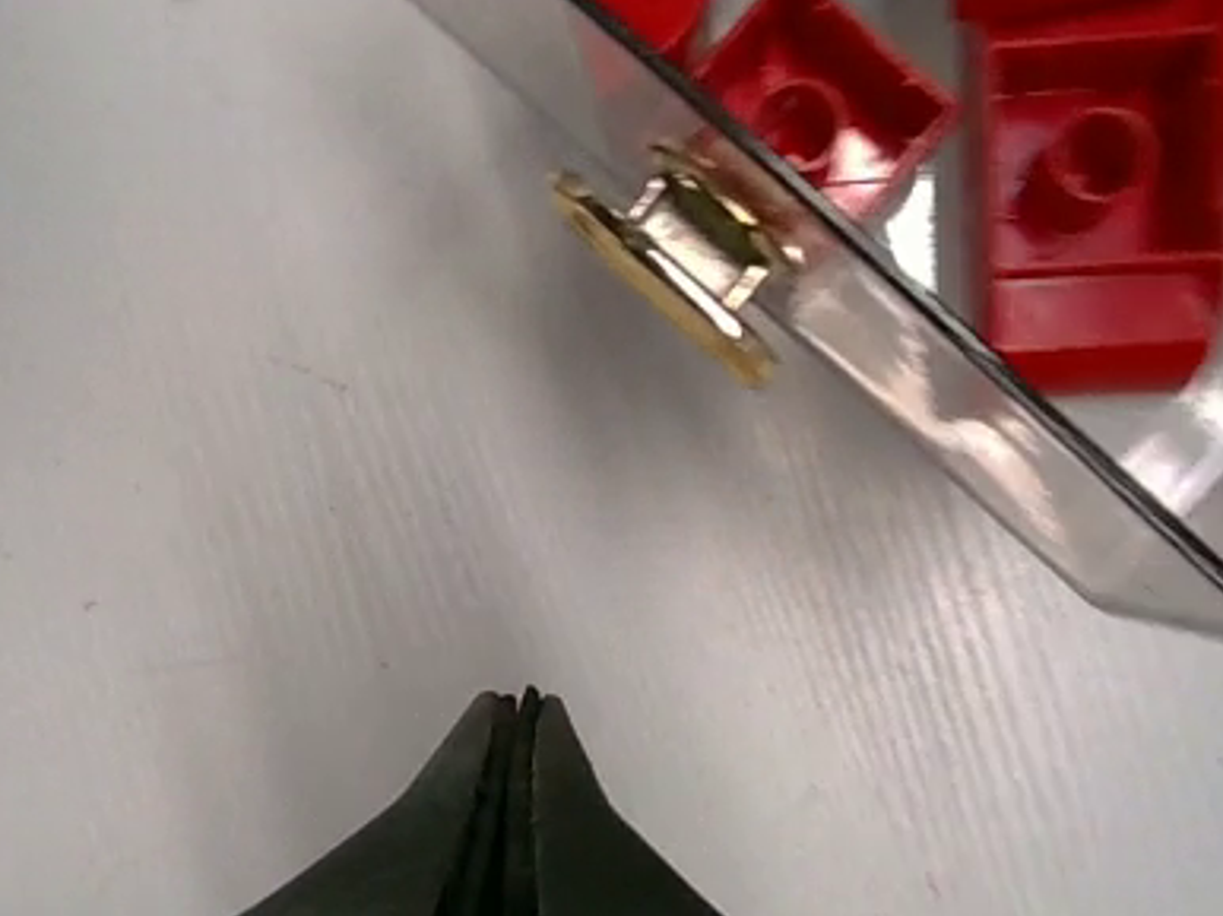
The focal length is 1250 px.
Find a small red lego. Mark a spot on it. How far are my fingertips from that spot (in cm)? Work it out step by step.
Where the fingertips would meet: at (518, 724), depth ≈ 14.9 cm
Small red lego: at (800, 68), depth ≈ 16.8 cm
Ahead = object depth - fingertip depth = 16.8 - 14.9 = 1.9 cm
Right of the fingertips ≈ 3.7 cm
Down from the fingertips ≈ -8.7 cm
Total distance = √(ahead² + right² + down²) = √(1.9² + 3.7² + (-8.7)²) = 9.6 cm
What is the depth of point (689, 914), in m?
0.083
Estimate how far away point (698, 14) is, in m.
0.159
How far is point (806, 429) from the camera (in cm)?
27.5
